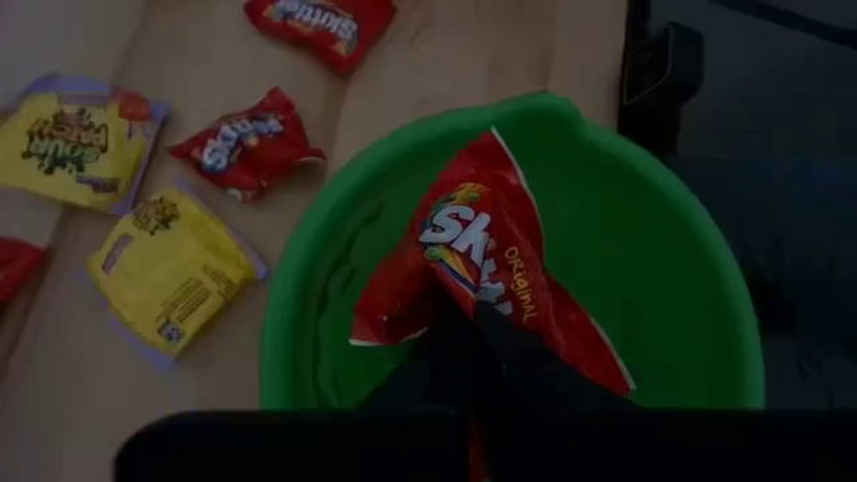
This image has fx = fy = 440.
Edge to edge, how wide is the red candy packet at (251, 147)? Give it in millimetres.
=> 64
